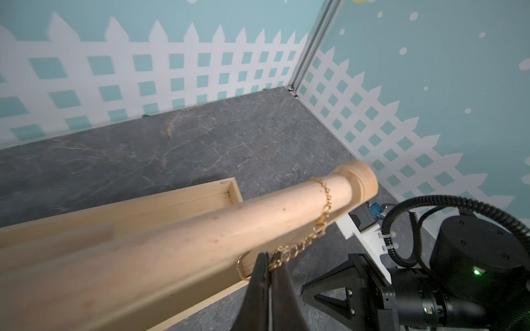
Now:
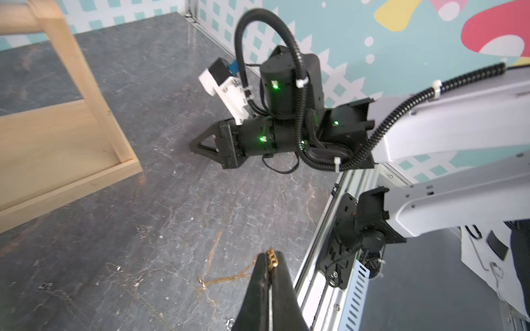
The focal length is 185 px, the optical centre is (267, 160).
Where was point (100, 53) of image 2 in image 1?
[225, 123]
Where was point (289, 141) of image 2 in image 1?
moved
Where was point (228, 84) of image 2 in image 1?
moved
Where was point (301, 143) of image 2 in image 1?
moved
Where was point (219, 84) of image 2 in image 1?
moved
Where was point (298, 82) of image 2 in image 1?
moved
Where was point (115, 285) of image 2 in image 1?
out of view
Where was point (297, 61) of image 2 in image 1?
moved
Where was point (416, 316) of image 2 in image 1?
out of view
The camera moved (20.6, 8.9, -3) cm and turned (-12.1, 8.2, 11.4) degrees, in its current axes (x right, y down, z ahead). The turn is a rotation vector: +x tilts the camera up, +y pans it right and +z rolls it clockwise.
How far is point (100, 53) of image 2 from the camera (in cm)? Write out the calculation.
Match in image 1: (225, 123)
Lens distortion: small, but non-square pixels can throw off triangulation
Depth ≈ 43.2 cm
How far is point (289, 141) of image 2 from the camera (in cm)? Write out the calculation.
Match in image 1: it moved, so can't triangulate
Depth ≈ 26.3 cm
